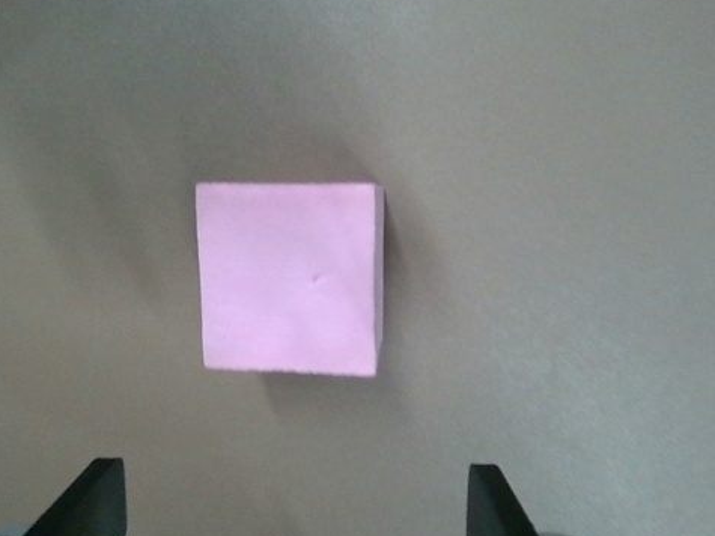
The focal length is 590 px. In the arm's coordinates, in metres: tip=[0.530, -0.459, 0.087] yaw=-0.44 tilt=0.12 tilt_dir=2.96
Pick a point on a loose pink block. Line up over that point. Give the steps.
Loose pink block: pixel (288, 280)
Where the gripper would land: (335, 389)
Offset right in the picture ≈ -0.007 m
Offset up in the picture ≈ 0.057 m
Picture right, in the arm's axes = (cos(yaw), sin(yaw)) = (cos(-0.44), sin(-0.44)) = (0.905, -0.426)
Picture up, in the arm's axes = (-sin(yaw), cos(yaw)) = (0.426, 0.905)
Move = offset right · picture right + offset up · picture up = -0.007 · (0.905, -0.426) + 0.057 · (0.426, 0.905) = (0.018, 0.055) m
New position = tip + move = (0.530, -0.459) + (0.018, 0.055) = (0.548, -0.404) m
Length of the move = √(0.018² + 0.055²) = 0.058 m
Already lined up (within 0.02 m)? 0.058 ≥ 0.02, so no
